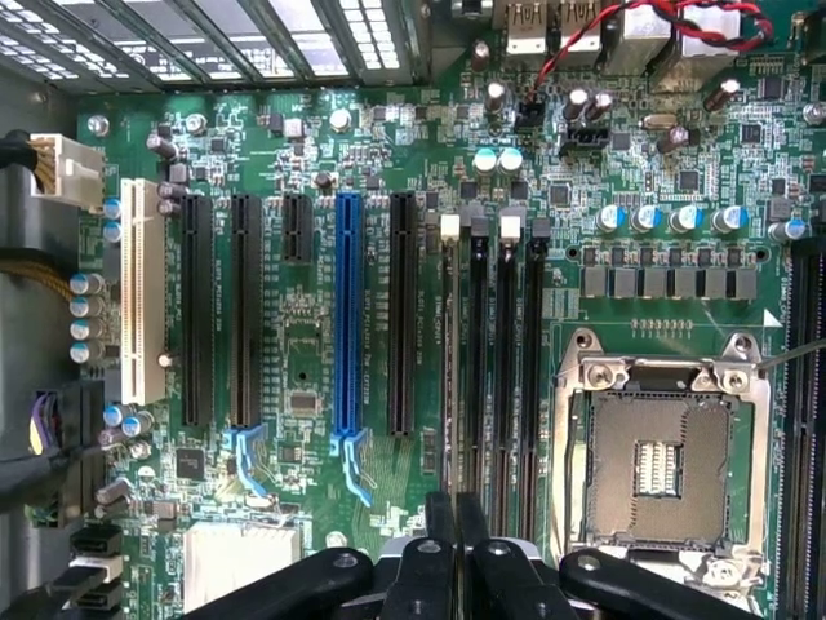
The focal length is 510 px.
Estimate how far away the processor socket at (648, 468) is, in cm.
18.5
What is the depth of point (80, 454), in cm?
19.4
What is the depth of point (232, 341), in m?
0.198
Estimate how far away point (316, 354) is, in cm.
20.0
